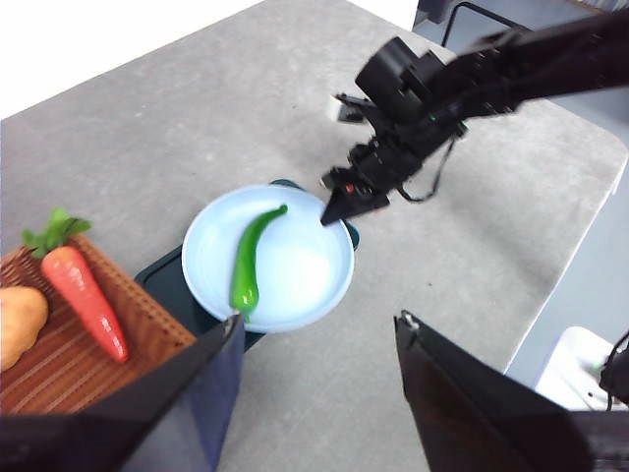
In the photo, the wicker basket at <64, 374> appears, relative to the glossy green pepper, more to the left.
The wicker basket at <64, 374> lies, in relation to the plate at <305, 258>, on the left side of it in the image.
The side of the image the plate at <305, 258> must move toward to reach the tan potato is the left.
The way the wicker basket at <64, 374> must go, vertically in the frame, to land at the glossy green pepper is up.
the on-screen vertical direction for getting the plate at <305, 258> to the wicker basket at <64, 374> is down
